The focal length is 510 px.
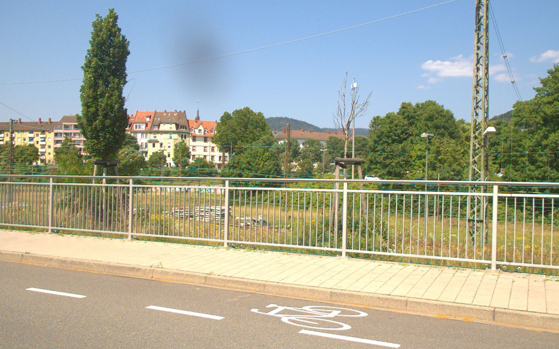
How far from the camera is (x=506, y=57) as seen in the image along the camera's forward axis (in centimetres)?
2457

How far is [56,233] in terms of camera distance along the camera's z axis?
12.5 meters

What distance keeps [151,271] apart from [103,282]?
777 mm

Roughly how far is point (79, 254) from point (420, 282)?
235 inches

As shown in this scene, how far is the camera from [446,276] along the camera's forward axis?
732cm

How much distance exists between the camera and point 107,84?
14.1 meters

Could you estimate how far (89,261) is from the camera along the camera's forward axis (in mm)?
8827

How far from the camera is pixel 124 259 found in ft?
29.5

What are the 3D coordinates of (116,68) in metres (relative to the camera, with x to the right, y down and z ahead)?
(-4.45, -2.75, 14.05)

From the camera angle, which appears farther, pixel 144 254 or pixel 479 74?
pixel 479 74

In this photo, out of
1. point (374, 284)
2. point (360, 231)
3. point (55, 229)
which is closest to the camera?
point (374, 284)

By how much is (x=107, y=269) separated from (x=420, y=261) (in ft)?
17.3

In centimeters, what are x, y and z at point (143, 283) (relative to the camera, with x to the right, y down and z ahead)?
(-202, 154, 768)

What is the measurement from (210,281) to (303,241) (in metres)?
3.07

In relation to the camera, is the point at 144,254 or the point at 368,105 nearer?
the point at 144,254

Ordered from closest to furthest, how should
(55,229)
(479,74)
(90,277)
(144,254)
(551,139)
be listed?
(90,277), (144,254), (55,229), (479,74), (551,139)

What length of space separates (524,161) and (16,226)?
79.5 m

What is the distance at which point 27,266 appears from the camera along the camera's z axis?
8944mm

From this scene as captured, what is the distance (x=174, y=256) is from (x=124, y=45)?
7176 millimetres

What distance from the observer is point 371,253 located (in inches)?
345

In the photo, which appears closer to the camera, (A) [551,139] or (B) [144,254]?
(B) [144,254]

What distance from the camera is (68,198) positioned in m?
14.7

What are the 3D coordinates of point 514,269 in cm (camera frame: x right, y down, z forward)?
(379, 146, 818)
